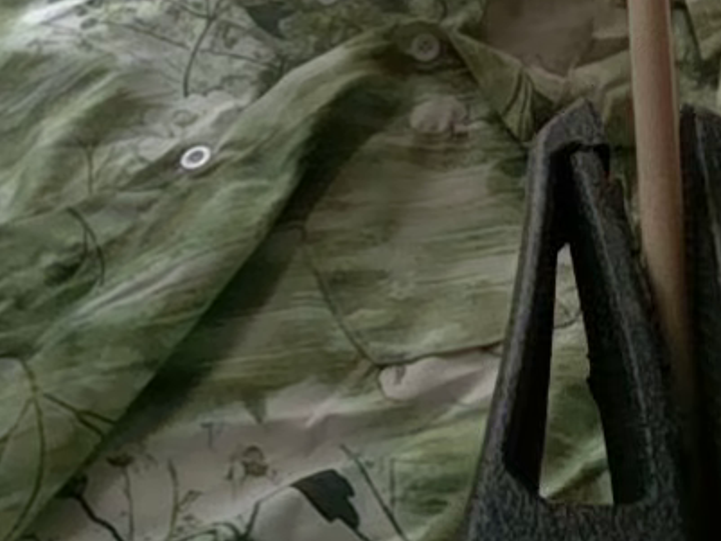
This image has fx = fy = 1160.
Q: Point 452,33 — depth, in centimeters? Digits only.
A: 45.4
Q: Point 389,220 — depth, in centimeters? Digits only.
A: 42.4
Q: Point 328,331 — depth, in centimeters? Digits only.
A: 40.0
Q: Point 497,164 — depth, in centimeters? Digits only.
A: 43.0
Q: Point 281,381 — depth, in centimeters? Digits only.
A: 39.2
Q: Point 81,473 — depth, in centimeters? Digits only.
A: 38.0
